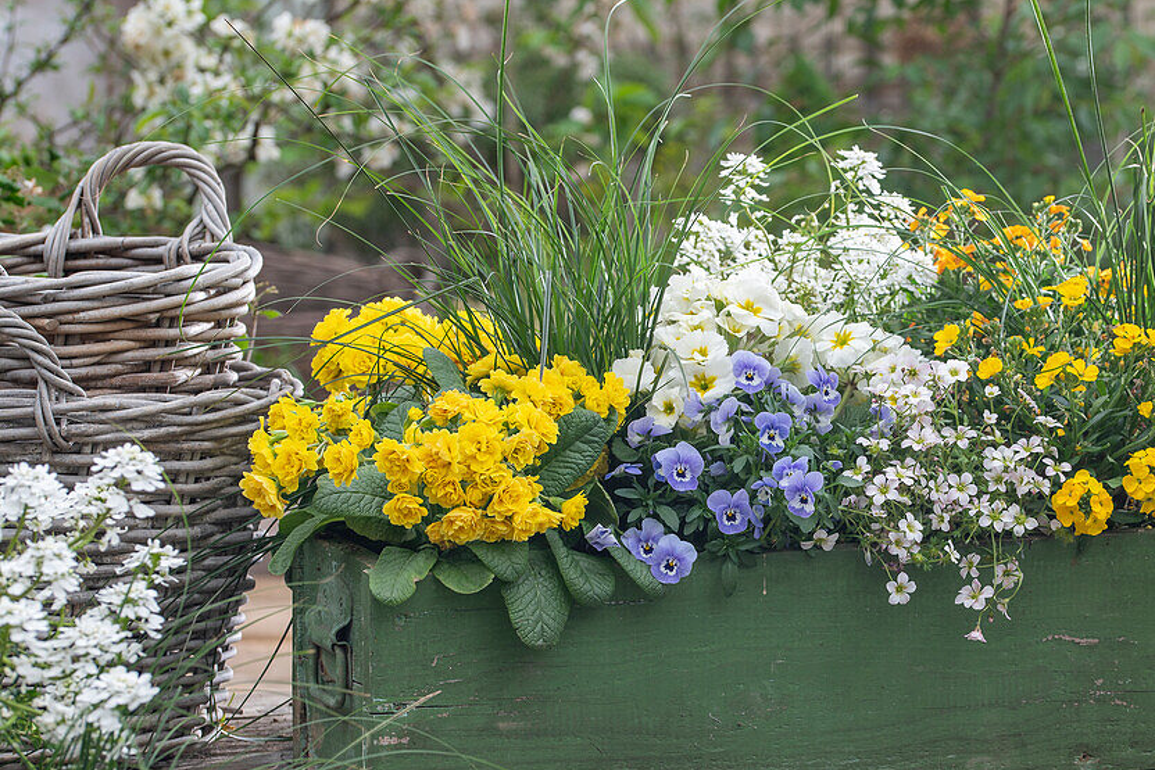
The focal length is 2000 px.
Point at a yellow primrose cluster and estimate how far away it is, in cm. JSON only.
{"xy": [440, 452], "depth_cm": 116.7}
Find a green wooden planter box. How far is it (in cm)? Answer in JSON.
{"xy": [857, 677], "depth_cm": 127.3}
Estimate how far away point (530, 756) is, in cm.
123.2
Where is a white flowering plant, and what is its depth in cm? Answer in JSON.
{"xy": [815, 239], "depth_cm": 143.3}
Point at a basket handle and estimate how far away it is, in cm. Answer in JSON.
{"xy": [127, 163], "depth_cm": 131.0}
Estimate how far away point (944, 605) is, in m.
1.28
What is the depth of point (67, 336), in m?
1.25
